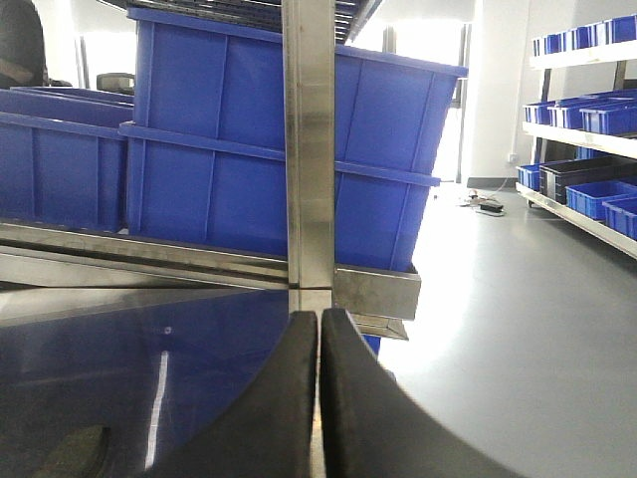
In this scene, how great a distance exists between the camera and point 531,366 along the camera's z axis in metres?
1.962

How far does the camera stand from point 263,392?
8.3cm

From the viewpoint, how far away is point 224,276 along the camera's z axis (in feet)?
2.298

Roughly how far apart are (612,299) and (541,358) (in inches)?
31.69

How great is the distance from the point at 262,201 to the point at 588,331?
2048mm

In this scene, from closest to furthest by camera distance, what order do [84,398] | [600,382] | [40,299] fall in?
[84,398] < [40,299] < [600,382]

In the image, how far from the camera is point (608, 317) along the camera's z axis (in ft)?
7.744

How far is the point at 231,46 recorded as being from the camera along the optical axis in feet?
2.209

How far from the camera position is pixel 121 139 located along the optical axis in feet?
2.428

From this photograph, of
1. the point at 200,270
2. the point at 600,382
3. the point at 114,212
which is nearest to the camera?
the point at 200,270

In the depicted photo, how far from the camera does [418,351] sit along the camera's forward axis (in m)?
2.073

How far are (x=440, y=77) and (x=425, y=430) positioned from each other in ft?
2.198

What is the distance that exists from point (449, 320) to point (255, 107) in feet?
6.218

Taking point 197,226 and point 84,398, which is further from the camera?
point 197,226

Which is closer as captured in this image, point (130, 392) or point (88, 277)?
point (130, 392)

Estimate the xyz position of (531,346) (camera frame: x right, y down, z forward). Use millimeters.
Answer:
(914, 520, 2113)

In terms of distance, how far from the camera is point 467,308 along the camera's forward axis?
2462 mm

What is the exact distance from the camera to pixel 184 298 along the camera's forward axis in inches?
24.80

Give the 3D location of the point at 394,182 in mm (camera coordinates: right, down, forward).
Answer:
(113, -61, 722)

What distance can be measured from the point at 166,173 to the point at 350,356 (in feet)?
2.217

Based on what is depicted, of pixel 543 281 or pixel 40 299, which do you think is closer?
pixel 40 299

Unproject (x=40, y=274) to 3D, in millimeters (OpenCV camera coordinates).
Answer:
(-373, 68, 668)

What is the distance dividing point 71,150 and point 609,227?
10.087ft
